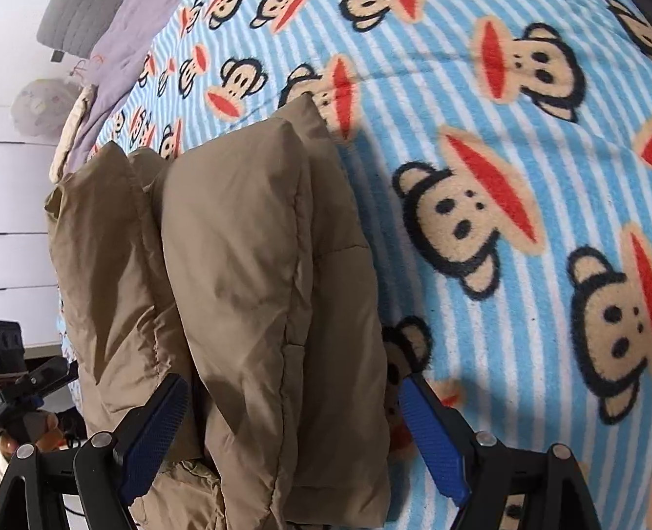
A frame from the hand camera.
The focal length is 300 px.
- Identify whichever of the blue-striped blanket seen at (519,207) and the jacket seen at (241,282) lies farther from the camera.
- The blue-striped blanket.
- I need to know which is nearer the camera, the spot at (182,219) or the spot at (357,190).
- The spot at (182,219).
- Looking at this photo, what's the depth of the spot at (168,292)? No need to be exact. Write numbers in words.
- Five inches.
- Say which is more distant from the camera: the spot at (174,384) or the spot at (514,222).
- The spot at (514,222).
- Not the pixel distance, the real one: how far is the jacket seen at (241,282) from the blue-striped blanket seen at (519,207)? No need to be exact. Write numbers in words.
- Five inches.
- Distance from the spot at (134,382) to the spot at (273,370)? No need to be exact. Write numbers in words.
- Three inches.
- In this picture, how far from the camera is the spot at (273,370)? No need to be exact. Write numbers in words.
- Four inches.
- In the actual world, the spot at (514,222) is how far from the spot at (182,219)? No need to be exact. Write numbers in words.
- Six inches.
